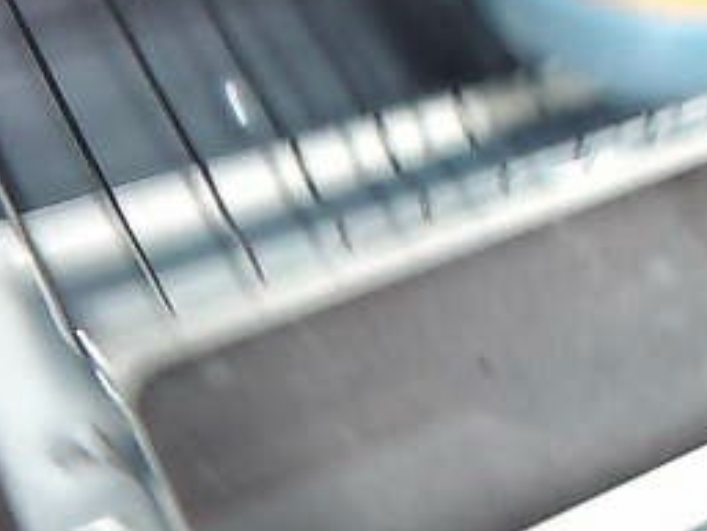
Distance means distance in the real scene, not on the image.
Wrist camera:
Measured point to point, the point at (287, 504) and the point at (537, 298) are 0.11 meters apart.
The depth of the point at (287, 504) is 0.36 meters.
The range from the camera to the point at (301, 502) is 0.36 meters.
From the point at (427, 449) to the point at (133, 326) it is 0.09 meters.
